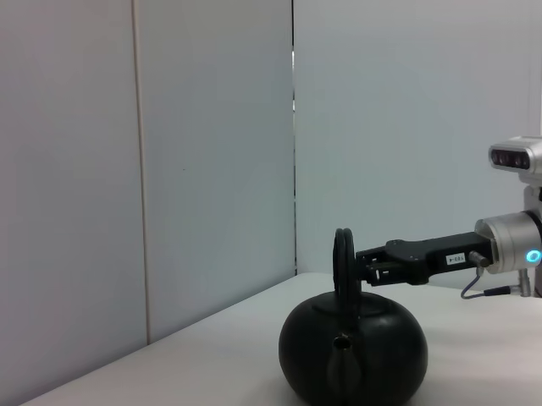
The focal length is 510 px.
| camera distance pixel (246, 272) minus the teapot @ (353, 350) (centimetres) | 41 |
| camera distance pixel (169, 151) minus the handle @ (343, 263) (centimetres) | 20 |
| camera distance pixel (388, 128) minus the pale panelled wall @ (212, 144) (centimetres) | 14 |
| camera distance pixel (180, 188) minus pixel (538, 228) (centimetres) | 19 |
